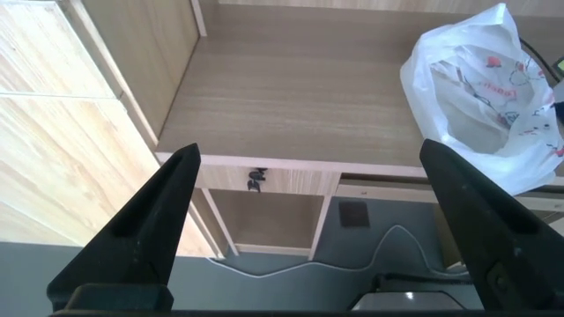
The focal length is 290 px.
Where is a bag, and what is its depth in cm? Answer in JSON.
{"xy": [480, 97], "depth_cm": 55.7}
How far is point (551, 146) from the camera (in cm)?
41.4
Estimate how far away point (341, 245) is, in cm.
110.6
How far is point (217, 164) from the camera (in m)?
0.493
